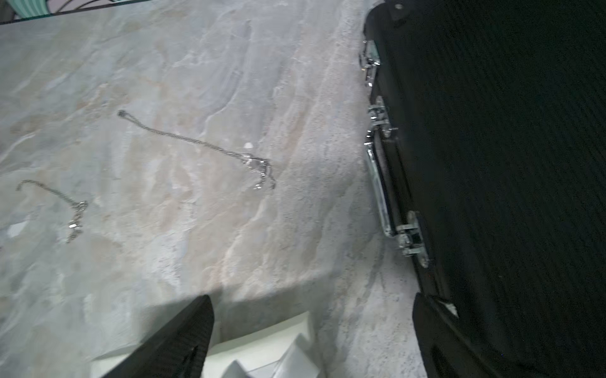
**Question:** Measure the straight-line distance from the black case at (492, 164) to the spot at pixel (296, 103). (in inches) Format: JSON
**Answer:** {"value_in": 7.2}

**Question:** Tell me: the black case at (492, 164) or the spot at pixel (296, 103), which is nearer the camera? Format: JSON
**Answer:** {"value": "black case at (492, 164)"}

**Question:** Need the farther of the spot at pixel (440, 260) and the spot at pixel (397, 82) from the camera. Format: JSON
**Answer:** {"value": "spot at pixel (397, 82)"}

**Question:** Which has more distance from the camera: the spot at pixel (80, 169) or the spot at pixel (423, 94)? Format: JSON
**Answer:** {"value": "spot at pixel (80, 169)"}

**Question:** How long would a straight line from the spot at pixel (423, 94) to the spot at pixel (271, 36) be (inches)? Format: JSON
**Answer:** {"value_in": 8.5}

